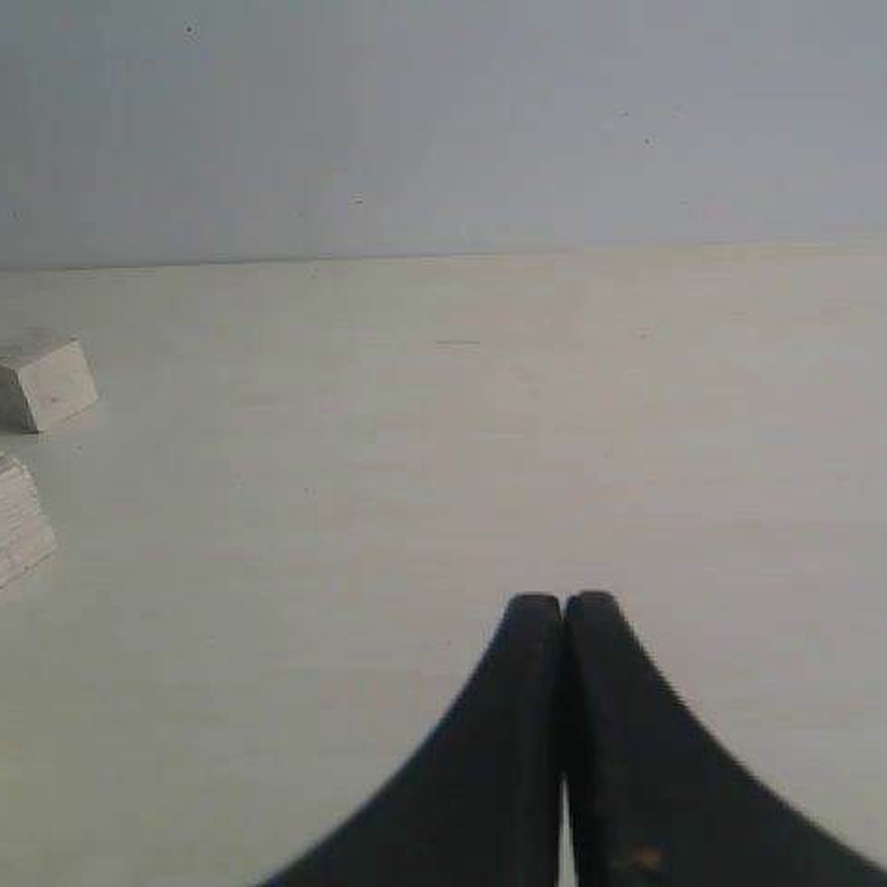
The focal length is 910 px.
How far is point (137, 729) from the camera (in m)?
0.334
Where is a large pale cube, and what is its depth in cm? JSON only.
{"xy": [6, 525], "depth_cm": 39.1}
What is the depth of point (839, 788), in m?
0.304
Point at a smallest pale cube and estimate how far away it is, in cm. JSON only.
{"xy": [34, 377], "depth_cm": 48.7}
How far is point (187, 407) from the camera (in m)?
0.517
